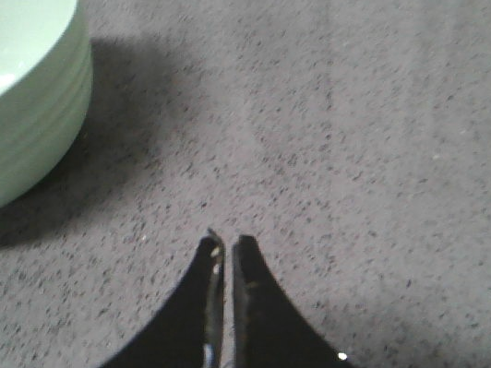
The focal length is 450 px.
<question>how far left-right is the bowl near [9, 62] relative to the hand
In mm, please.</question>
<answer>Roughly 155 mm left for the bowl near [9, 62].</answer>
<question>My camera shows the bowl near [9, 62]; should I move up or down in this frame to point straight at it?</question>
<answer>Go up.</answer>
